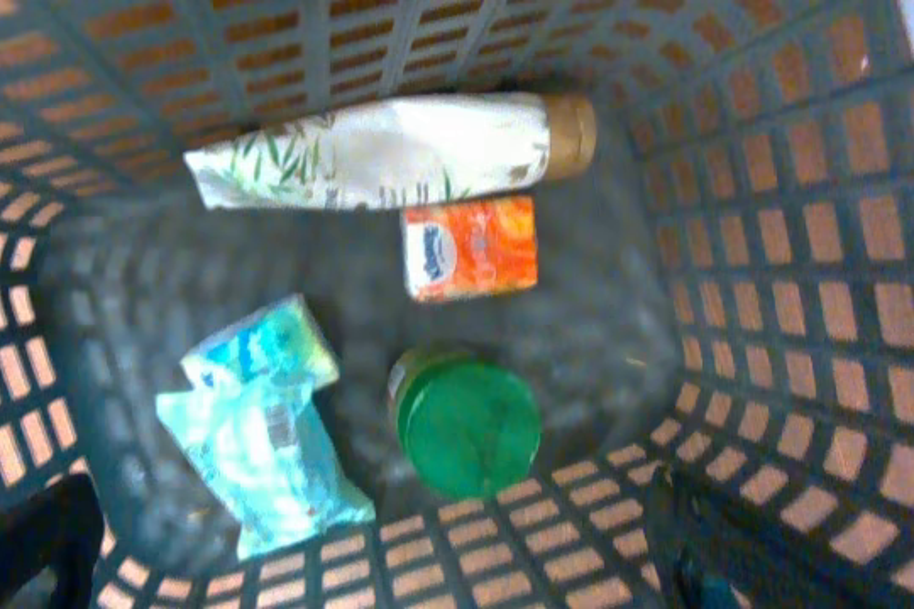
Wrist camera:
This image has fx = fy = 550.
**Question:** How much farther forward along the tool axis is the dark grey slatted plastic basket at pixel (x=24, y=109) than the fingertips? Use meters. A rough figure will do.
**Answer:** 0.12 m.

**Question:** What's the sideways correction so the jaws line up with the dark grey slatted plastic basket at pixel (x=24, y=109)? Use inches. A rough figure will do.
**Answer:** Left by 5 in.

